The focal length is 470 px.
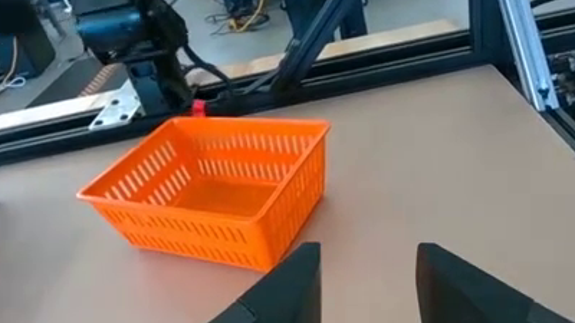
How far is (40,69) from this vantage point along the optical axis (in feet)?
12.447

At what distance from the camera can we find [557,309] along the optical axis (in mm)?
223

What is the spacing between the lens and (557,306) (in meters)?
0.224

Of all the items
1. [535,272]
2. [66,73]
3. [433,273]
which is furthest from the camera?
[66,73]

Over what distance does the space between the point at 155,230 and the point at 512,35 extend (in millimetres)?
342

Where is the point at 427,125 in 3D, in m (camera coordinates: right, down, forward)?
(0.123, -0.031, 0.400)

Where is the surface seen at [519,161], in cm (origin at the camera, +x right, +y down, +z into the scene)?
(16.9, 0.0, 32.6)

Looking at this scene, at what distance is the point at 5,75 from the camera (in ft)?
12.451

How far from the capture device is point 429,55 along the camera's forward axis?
18.93 inches

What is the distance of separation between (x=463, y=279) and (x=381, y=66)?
0.428m

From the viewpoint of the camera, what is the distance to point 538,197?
0.292 meters

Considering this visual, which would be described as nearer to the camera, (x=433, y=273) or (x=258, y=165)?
(x=433, y=273)

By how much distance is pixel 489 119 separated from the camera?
0.381 meters

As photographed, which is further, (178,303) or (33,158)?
(33,158)

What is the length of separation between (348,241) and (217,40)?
338.7 cm

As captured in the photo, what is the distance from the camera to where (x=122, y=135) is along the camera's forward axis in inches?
20.64

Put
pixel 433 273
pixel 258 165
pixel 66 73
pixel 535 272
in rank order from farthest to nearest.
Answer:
1. pixel 66 73
2. pixel 258 165
3. pixel 535 272
4. pixel 433 273

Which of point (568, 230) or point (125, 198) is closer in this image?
point (568, 230)

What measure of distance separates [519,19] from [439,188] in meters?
0.192

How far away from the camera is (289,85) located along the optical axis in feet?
1.624

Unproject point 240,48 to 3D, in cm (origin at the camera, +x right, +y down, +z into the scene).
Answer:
(-31.0, -77.3, 325.0)

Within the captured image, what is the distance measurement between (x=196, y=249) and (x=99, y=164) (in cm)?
22.6

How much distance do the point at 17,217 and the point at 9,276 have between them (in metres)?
0.086
